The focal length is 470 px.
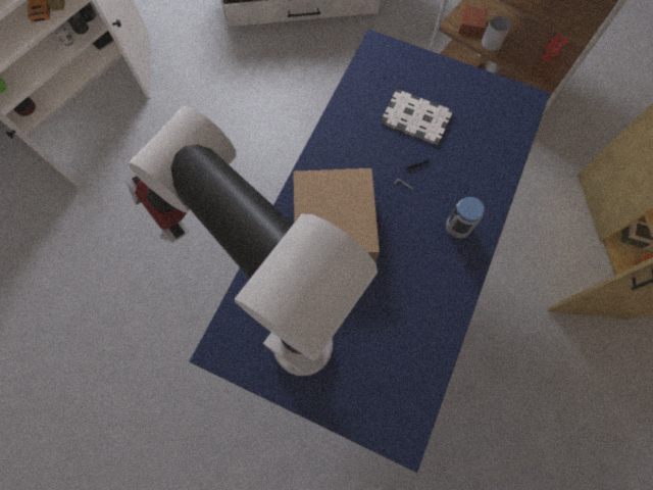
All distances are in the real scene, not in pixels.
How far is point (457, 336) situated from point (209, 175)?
29.84 inches

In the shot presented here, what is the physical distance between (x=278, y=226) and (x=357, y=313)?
2.160 feet

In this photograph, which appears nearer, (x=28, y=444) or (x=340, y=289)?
(x=340, y=289)

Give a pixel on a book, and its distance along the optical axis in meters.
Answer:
(416, 116), 1.301 meters

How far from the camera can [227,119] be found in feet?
6.875

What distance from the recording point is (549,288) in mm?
1834

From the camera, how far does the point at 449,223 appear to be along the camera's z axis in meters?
1.163

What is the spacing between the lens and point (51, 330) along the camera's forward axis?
1777 millimetres

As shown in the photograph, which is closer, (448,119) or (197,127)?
(197,127)

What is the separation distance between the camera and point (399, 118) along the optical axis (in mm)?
1299

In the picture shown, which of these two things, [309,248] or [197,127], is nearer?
[309,248]

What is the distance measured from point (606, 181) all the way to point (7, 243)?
239.0cm

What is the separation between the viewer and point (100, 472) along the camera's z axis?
1.613 metres

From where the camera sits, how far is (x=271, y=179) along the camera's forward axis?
199.5 centimetres

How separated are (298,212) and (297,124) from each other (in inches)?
42.29

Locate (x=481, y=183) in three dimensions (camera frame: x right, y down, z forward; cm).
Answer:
(41.1, -16.4, 124.6)

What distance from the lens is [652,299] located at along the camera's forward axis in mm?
1517

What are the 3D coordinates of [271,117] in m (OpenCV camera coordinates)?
(-0.245, -0.570, 2.099)

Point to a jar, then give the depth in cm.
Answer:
[464, 217], 108.4 cm
